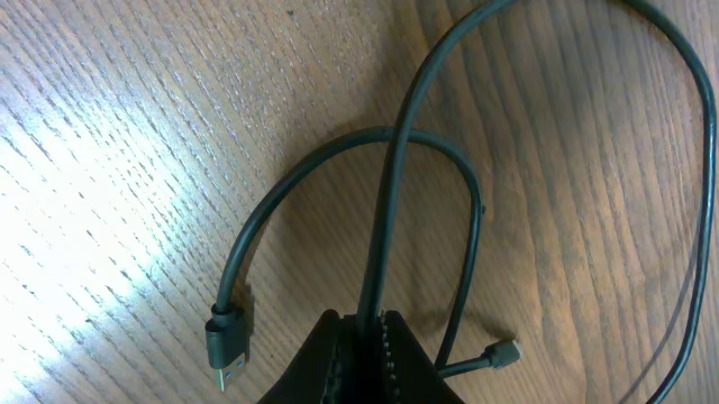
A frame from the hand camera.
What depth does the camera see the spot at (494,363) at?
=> About 18.2 cm
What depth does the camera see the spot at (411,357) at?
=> About 6.8 cm
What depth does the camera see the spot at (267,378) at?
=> About 15.2 cm
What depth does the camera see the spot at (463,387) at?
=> About 18.4 cm
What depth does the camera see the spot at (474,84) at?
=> About 14.7 cm
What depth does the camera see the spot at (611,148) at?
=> About 17.5 cm
